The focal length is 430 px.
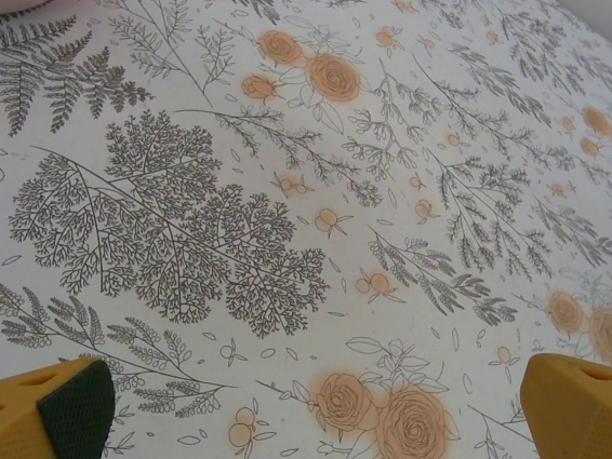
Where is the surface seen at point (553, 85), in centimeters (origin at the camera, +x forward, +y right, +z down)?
(37.4, 22.1, -12.9)

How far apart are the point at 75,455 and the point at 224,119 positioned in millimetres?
197

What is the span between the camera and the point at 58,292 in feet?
0.617

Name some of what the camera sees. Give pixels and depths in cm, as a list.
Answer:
- flowered table cloth [182, 230]: 21.7 cm

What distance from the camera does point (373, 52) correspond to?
310 millimetres

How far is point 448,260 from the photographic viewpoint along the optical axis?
0.267m

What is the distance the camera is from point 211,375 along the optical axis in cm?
19.8

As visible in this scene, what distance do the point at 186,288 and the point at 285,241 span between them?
0.192 feet

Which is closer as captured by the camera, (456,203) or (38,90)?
(38,90)

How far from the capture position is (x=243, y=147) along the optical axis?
0.804 ft

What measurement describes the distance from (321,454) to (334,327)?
0.060 m

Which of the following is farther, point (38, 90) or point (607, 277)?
point (607, 277)

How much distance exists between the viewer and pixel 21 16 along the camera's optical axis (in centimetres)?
22.6

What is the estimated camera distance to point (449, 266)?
0.871 feet

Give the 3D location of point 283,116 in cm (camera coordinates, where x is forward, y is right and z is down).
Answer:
(26.2, -1.4, -7.0)

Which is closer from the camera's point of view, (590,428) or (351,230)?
(590,428)

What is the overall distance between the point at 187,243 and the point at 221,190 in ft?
0.116

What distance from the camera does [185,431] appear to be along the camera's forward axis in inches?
7.34
